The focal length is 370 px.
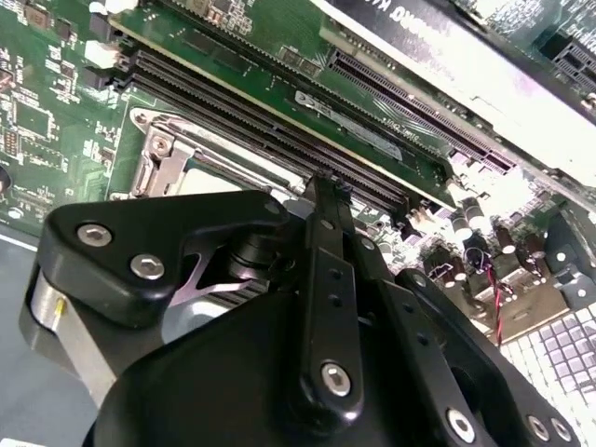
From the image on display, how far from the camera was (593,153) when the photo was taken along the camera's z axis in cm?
7.9

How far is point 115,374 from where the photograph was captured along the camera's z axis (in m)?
0.062

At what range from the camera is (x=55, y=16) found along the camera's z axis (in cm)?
13.7

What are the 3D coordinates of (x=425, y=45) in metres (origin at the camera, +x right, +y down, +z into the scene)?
(0.024, -0.033, 0.068)

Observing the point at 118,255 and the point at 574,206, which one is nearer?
the point at 118,255

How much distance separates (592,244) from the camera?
0.156m

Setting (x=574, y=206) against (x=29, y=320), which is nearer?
(x=29, y=320)

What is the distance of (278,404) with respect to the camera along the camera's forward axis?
0.201ft

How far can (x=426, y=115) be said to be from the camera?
142mm

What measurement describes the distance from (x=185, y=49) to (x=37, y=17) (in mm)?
69

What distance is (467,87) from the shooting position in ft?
0.238

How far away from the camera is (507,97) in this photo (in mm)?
73

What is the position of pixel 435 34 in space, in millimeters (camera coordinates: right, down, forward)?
(25, -34, 67)

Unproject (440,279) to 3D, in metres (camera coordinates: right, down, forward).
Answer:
(0.082, 0.033, 0.208)

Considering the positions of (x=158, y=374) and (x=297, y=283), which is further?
(x=297, y=283)

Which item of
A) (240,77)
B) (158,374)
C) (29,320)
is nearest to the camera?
(158,374)

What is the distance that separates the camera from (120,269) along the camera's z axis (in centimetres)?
6.8

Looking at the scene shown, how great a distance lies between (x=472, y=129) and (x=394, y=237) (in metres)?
0.126

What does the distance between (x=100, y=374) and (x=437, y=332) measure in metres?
0.082

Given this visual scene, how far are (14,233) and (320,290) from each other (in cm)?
22.6

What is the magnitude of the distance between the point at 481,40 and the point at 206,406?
0.079 m

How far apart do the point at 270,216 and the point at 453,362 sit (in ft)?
0.208

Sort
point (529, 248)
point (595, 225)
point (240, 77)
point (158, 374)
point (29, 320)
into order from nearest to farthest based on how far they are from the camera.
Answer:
point (158, 374) → point (29, 320) → point (240, 77) → point (595, 225) → point (529, 248)
